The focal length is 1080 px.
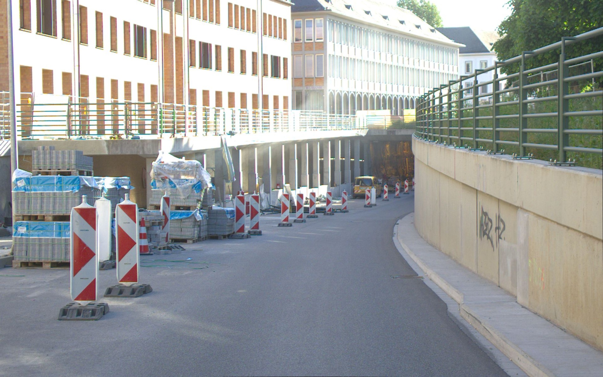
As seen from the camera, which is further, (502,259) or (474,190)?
(474,190)

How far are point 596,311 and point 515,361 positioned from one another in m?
0.78

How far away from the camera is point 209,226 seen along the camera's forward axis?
27.7 meters

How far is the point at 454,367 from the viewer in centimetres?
864

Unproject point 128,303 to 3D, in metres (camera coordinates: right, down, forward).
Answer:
(-2.08, 1.44, 13.09)

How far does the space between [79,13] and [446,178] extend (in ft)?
127

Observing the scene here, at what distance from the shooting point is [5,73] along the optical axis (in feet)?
181

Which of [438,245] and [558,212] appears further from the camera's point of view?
[438,245]

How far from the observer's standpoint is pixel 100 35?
60.6 m

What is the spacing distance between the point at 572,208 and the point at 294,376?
3.02 metres

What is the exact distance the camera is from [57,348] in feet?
31.2

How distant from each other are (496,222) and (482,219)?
51.7 inches

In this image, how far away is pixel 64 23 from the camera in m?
55.0

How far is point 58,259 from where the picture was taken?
18.3m

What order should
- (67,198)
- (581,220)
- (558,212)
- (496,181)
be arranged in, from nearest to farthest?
(581,220)
(558,212)
(496,181)
(67,198)

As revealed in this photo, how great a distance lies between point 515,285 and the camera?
12.9 m

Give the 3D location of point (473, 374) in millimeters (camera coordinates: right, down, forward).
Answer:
(1347, 1462, 8330)

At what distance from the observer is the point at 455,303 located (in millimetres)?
13252

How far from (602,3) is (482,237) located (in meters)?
22.8

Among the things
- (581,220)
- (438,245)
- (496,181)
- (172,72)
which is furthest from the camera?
(172,72)

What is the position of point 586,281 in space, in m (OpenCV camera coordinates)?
(2.41, 0.81, 9.06)

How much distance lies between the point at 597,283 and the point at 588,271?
1.13ft
